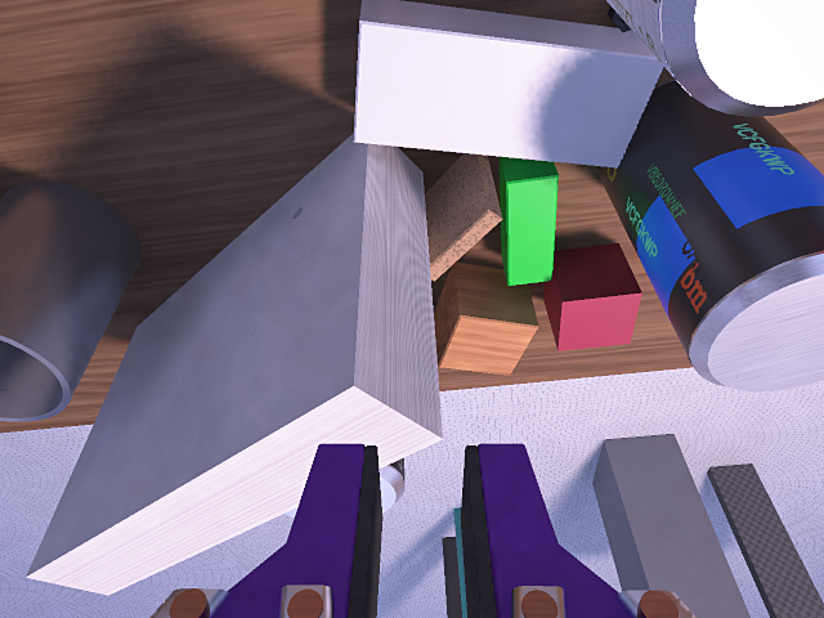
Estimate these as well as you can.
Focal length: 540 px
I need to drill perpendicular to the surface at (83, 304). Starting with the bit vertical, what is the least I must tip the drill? approx. 90 degrees
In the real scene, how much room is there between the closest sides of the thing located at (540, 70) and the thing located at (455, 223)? approx. 0.9 cm
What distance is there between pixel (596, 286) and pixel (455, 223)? approx. 9.3 cm
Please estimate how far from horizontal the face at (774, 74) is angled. approx. 0 degrees
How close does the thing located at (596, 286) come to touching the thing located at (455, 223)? approx. 7.1 cm
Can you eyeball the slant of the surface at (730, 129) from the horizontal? approx. 90 degrees
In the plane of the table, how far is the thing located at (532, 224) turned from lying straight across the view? approx. 82 degrees
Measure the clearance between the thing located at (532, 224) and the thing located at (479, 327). approx. 0.8 cm
